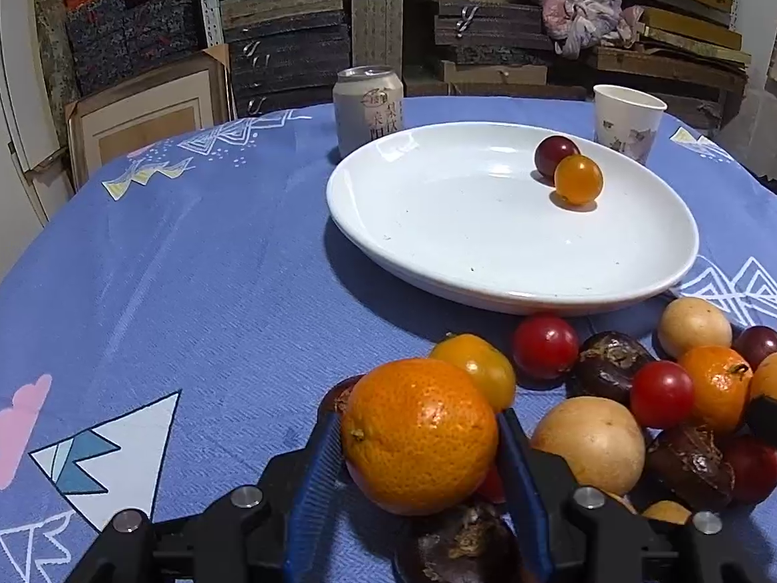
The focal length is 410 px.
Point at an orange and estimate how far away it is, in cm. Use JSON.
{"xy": [419, 436], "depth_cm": 9.9}
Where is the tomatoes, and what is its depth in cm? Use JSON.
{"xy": [546, 344], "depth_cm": 17.1}
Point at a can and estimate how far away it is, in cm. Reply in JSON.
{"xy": [366, 109], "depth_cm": 32.2}
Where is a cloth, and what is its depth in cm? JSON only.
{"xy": [189, 313], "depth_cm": 22.4}
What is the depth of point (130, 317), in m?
0.222
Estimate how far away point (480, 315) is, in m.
0.216
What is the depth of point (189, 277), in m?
0.249
